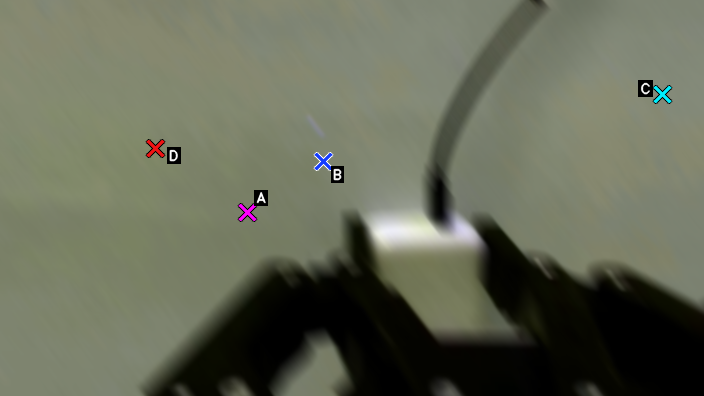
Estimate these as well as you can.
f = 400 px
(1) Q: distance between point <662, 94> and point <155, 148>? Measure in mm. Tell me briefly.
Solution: Around 217 mm.
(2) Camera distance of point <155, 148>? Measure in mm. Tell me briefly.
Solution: Looks like 176 mm.
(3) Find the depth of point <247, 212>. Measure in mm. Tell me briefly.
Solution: Approximately 180 mm.
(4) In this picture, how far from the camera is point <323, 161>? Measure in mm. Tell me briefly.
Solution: It's roughly 176 mm from the lens.
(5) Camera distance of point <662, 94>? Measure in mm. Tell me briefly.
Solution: It's about 169 mm away.
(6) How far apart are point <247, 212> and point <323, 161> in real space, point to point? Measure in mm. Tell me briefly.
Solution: About 41 mm.
